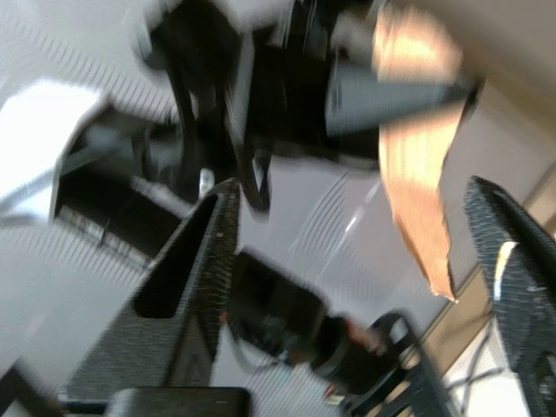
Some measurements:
[request] Could you estimate how far pixel column 353, row 278 is from the camera? In centimeters, please. Answer in JSON.
[reply] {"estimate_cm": 95.9}
[request] Say how much deeper pixel column 87, row 335 sits than pixel column 539, row 54. In centimeters, please. Answer in JSON.
[reply] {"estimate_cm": 46.8}
[request] From where this photo was taken, how far away is pixel column 540, row 99? In centimeters, please. Answer in JSON.
[reply] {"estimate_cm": 71.0}
[request] Order pixel column 555, row 1 and pixel column 309, row 268 by distance to the camera: which is closest? Answer in JSON.
[reply] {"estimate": "pixel column 555, row 1"}
[request] Estimate the camera's range to pixel column 494, row 13. In centimeters, please. Answer in JSON.
[reply] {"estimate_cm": 49.8}
